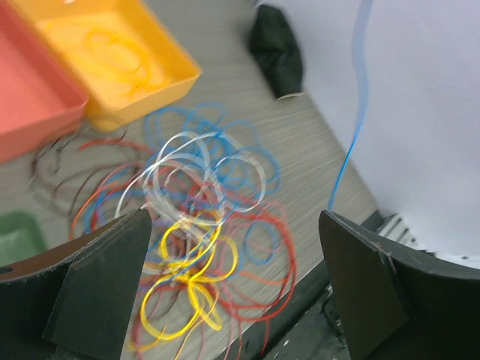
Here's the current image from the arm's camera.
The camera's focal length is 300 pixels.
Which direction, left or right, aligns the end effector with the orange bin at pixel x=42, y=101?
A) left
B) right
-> A)
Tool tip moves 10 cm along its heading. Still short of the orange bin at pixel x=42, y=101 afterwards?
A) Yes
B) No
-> A)
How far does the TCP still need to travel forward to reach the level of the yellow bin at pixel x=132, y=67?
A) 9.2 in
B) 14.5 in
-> B)
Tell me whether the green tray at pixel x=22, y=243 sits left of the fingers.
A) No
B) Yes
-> B)
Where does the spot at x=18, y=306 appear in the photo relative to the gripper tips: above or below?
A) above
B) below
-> B)
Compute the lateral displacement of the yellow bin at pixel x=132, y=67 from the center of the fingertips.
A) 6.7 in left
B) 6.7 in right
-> A)
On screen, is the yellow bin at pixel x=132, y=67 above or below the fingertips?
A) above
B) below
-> A)
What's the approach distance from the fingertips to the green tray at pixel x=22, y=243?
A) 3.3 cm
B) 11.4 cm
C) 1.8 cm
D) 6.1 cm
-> D)
